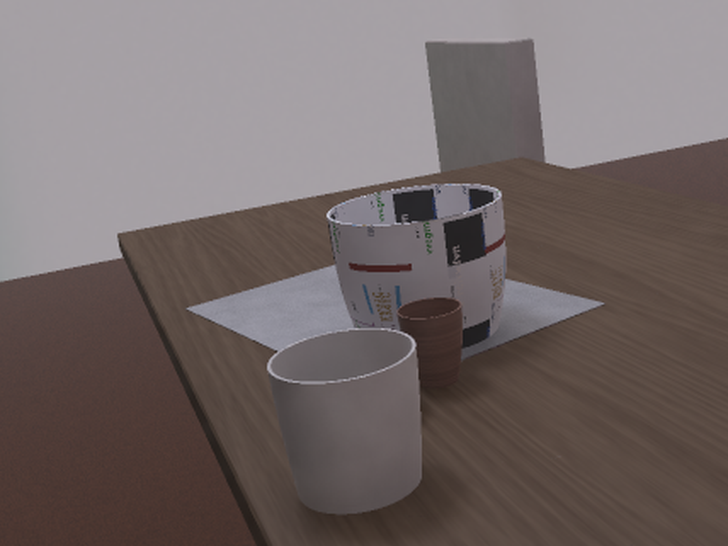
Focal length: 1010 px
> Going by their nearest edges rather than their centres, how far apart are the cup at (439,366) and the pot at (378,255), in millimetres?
around 21 millimeters
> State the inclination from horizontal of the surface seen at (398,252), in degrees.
around 89°
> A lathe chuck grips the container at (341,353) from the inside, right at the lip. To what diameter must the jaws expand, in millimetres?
around 89 millimeters
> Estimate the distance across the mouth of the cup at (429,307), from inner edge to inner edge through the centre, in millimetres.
around 48 millimeters
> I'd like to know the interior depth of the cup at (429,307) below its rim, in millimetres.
around 58 millimeters
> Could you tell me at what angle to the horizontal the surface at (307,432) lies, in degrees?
around 86°
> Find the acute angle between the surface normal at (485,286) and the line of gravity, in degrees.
around 82°
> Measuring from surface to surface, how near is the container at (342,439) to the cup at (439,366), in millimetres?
around 90 millimeters
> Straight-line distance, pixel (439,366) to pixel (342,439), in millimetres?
around 187 millimeters
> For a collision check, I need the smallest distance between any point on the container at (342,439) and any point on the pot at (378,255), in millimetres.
around 153 millimeters
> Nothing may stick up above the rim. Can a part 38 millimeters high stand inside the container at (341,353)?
yes
